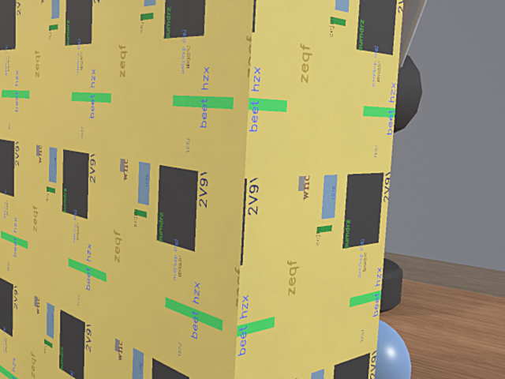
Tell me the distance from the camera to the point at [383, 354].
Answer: 35.9 cm
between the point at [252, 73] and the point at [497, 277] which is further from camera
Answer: The point at [497, 277]
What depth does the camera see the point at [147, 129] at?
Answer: 17.4 cm
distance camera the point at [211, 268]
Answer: 15.7 cm
